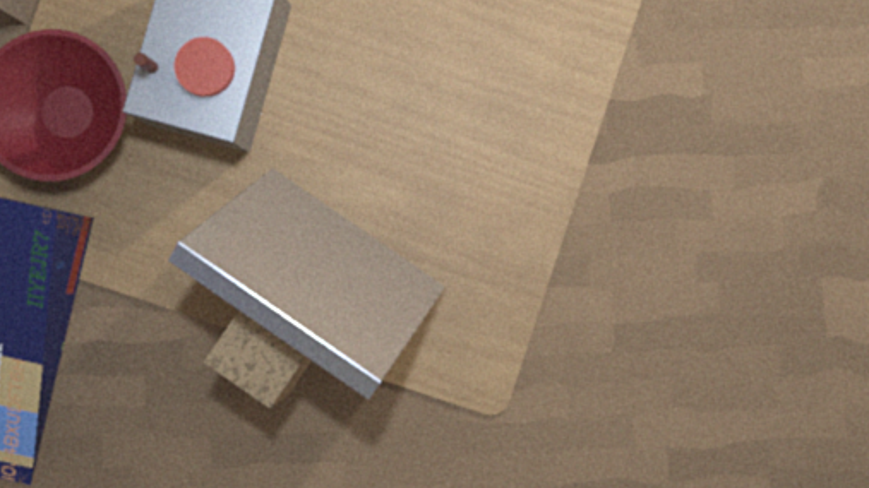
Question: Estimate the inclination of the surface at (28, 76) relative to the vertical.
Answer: roughly 41 deg

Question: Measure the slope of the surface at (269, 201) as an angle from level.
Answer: roughly 61 deg

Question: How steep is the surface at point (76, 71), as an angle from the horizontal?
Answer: roughly 48 deg

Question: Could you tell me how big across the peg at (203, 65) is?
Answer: roughly 1.3 in

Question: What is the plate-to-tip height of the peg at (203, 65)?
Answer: roughly 0.4 in

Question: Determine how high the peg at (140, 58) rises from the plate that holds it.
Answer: roughly 1.0 in

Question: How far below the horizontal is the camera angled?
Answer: roughly 88 deg

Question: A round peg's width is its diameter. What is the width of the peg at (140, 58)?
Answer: roughly 0.3 in

